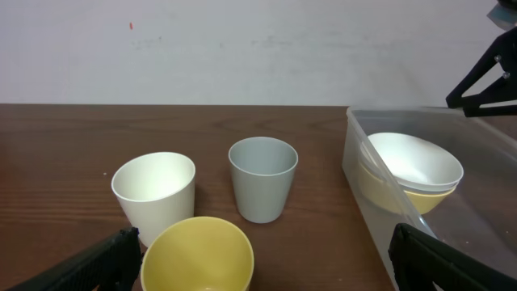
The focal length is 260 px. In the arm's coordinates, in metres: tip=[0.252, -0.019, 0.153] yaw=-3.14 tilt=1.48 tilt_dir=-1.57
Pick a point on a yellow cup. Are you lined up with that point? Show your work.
Yellow cup: at (198, 255)
Going straight down, the gripper lands: below the image
Offset right in the image ≈ -0.045 m
Offset up in the image ≈ 0.080 m
Image right, in the arm's axes = (cos(yaw), sin(yaw)) = (cos(-3.14), sin(-3.14)) = (-1.000, -0.002)
Image up, in the arm's axes = (-sin(yaw), cos(yaw)) = (0.002, -1.000)
Move = offset right × image right + offset up × image up = -0.045 × (-1.000, -0.002) + 0.080 × (0.002, -1.000) = (0.045, -0.080) m
New position = tip + move = (0.252, -0.019) + (0.045, -0.080) = (0.297, -0.099) m
Distance to move = √(0.045² + (-0.080)²) = 0.092 m
Lined up (within 0.02 m)? 0.092 ≥ 0.02, so no
